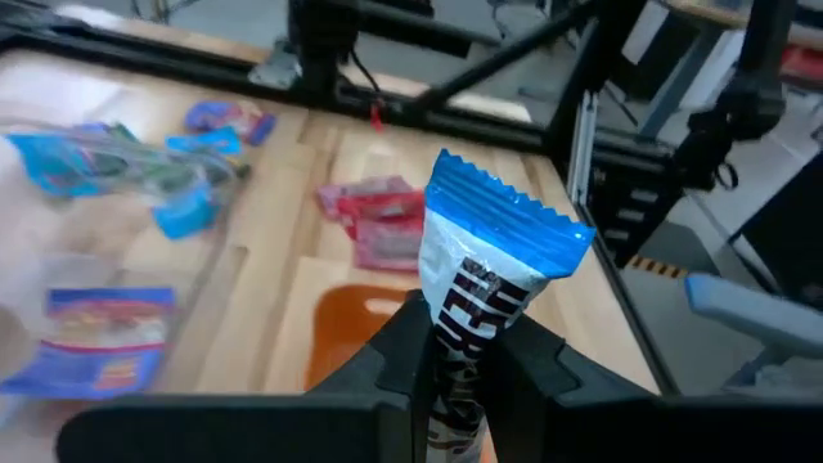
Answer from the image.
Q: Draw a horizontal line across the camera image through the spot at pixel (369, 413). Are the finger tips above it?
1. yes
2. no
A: 1
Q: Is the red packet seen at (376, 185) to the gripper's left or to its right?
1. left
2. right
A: 1
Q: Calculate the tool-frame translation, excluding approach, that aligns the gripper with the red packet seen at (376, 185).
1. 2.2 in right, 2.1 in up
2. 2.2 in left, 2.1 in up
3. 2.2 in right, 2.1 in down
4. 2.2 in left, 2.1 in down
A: 4
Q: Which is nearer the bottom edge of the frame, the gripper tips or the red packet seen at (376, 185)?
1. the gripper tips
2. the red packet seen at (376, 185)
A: 1
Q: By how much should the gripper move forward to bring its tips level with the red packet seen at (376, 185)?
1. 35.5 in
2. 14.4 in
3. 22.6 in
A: 2
